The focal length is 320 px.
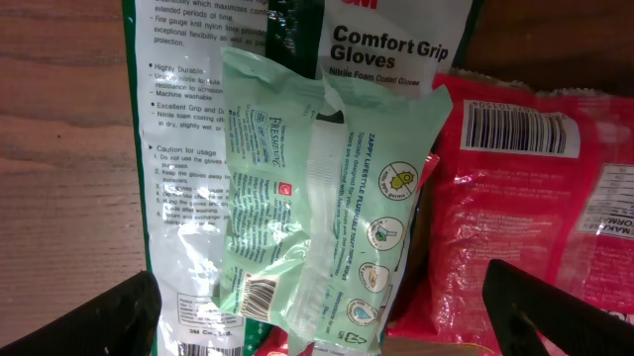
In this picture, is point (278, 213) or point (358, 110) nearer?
point (358, 110)

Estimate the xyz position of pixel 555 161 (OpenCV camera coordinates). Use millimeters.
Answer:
(95, -6, 125)

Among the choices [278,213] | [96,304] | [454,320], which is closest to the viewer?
[96,304]

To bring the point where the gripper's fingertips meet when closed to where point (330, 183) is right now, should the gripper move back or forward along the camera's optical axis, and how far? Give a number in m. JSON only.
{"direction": "forward", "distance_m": 0.018}

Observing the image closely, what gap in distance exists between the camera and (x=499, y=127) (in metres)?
0.128

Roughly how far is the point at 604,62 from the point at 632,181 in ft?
0.189

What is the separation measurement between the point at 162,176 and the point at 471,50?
0.479 feet

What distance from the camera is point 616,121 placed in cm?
12.7

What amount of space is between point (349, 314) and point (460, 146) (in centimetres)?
8.2

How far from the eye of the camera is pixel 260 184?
126 millimetres

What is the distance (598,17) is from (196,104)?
0.576ft

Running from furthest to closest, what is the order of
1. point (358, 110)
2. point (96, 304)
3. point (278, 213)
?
point (278, 213)
point (358, 110)
point (96, 304)

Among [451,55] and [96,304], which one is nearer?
[96,304]

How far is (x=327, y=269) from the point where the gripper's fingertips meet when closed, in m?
0.031

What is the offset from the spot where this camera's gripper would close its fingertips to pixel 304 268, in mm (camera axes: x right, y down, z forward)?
(-4, 3, 36)

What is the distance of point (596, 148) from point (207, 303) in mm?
188

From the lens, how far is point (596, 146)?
0.124 m

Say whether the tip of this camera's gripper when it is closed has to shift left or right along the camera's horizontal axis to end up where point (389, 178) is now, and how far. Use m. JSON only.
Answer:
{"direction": "right", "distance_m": 0.025}

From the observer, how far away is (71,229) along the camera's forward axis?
162 mm

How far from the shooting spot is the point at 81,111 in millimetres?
139

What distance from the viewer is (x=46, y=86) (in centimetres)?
13.4

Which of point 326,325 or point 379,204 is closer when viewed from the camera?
point 379,204

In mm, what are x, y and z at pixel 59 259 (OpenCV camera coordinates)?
(-134, 44, 168)

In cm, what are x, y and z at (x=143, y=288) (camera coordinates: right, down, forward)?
(-4.6, 3.0, 8.6)

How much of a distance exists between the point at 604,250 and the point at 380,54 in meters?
0.124

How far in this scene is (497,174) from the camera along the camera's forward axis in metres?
0.129

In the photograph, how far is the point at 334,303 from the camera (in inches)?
5.10
